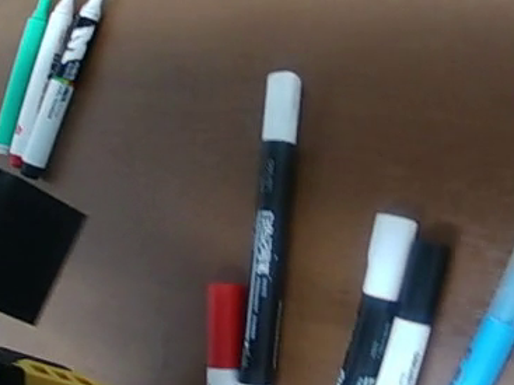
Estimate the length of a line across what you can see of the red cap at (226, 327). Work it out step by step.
Real span ≈ 3.7 cm
Edges: (226, 283), (226, 367)
Span in the image = 367 - 283 = 84 px
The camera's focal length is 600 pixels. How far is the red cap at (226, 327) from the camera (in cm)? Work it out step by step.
Distance from the camera = focal length × real span / span in the image = 600 × 3.7 / 84 = 26.4 cm
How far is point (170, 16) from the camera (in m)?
0.332
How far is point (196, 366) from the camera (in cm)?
27.4
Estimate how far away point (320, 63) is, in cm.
27.1
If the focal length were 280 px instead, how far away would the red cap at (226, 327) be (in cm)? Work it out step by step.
Distance from the camera = focal length × real span / span in the image = 280 × 3.7 / 84 = 12.3 cm
